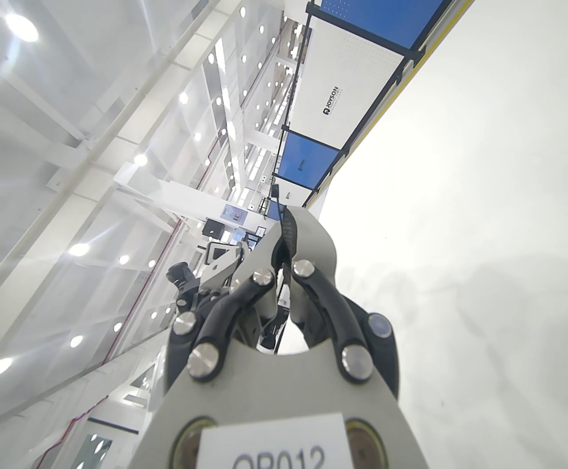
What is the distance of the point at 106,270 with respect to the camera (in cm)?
435.6

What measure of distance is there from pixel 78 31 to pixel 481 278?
17.636 feet

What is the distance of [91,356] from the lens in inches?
180.51

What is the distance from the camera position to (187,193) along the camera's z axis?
14.872 feet

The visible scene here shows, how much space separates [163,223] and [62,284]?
2373 mm

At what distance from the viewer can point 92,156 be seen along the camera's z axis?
3.678m

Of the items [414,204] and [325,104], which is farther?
[325,104]

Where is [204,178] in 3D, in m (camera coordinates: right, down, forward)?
(-2.566, -1.369, 6.110)

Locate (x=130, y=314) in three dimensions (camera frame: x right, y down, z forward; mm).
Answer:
(-4303, 2489, 5344)

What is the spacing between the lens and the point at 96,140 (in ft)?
12.298

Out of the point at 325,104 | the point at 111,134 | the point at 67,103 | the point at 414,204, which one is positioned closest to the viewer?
the point at 414,204

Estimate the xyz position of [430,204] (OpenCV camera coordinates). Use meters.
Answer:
(0.143, -0.019, 0.201)

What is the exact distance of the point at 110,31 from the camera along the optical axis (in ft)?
11.116

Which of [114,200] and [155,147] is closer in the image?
[114,200]

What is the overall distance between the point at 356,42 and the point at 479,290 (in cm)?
247.7

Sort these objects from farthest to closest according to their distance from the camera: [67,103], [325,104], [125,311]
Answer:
[125,311] > [67,103] > [325,104]

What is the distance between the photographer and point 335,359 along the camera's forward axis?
63 millimetres

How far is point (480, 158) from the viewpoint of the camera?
0.545 ft

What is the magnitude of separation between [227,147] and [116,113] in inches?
114.60

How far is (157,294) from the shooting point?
5.915 meters

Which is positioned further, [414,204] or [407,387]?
[414,204]

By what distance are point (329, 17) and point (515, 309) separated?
2485 mm

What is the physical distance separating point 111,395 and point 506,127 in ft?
24.244
